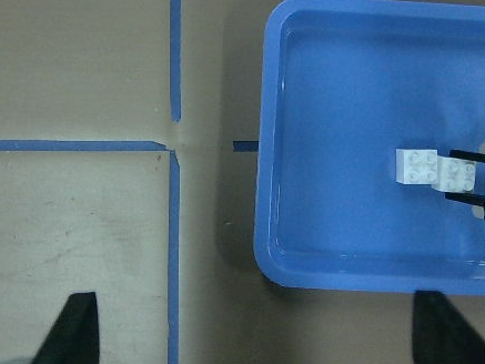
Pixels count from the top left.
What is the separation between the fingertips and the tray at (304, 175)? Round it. Something like 34 centimeters.
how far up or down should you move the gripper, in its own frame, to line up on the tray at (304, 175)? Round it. The gripper should go 4 centimeters down.
